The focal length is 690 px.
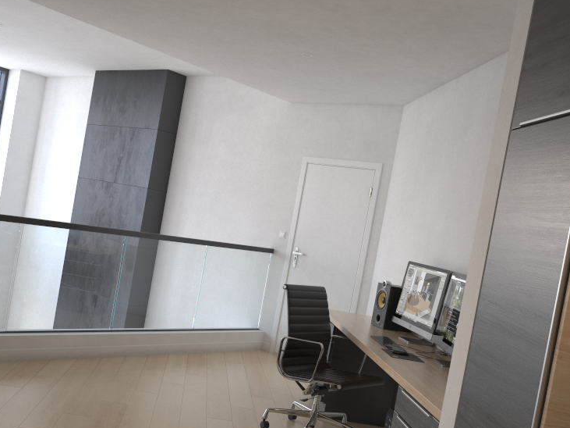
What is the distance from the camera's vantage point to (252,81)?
6.79 m

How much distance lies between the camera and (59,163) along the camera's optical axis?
10.3 m

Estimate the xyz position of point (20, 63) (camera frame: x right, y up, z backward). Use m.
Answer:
(-3.82, 2.17, -9.88)

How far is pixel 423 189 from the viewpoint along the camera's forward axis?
18.5ft

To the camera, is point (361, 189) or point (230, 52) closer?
point (230, 52)

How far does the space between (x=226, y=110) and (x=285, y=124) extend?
945 millimetres

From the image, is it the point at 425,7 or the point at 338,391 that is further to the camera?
the point at 338,391

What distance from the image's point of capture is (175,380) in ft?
17.9

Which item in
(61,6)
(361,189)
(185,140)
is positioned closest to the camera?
(61,6)

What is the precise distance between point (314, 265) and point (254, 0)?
3473 millimetres

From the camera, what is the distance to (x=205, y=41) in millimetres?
5494

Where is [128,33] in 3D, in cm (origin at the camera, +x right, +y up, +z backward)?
(-128, 147, -563)

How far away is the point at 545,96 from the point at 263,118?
18.2 feet

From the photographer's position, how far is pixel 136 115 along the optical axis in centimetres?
874

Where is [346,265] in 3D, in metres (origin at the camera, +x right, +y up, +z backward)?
(0.61, -0.51, -6.93)

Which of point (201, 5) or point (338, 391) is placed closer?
point (201, 5)

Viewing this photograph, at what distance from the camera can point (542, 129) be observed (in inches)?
96.5

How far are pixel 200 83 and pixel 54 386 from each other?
4794mm

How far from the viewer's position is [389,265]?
245 inches

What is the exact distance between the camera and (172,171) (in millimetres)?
8681

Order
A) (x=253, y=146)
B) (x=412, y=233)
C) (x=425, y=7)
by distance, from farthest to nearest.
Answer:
(x=253, y=146) → (x=412, y=233) → (x=425, y=7)

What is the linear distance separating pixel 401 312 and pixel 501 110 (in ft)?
8.01

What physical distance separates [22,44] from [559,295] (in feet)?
25.7
